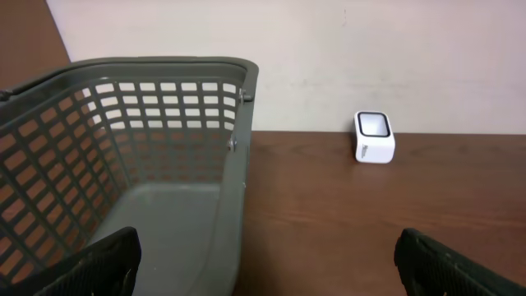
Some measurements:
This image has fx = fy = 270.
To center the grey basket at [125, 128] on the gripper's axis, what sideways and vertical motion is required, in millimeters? left 240 mm, then down 98 mm
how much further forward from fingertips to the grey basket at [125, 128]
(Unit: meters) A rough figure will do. approximately 0.35 m
